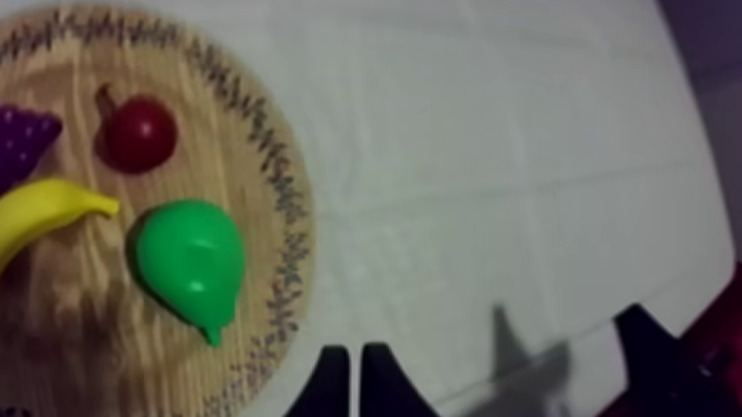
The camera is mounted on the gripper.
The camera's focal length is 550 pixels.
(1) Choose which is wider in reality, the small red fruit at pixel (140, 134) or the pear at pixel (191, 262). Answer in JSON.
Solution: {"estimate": "pear"}
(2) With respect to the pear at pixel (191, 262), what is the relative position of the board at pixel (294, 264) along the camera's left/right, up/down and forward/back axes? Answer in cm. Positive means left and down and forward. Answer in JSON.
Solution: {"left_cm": -5.3, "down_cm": 0.4, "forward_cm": 8.7}
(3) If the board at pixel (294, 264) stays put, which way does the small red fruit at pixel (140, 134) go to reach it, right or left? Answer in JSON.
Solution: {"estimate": "right"}
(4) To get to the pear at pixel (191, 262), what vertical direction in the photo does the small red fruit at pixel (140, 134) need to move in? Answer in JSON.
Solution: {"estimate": "down"}
